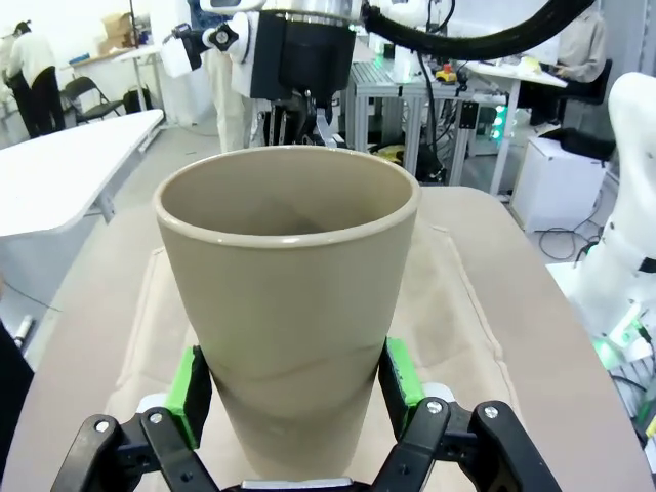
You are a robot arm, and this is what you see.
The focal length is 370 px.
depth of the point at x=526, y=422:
27cm
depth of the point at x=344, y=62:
24cm
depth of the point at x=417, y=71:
173cm
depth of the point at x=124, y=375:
31cm
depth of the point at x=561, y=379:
29cm
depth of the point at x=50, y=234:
52cm
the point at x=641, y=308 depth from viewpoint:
42cm
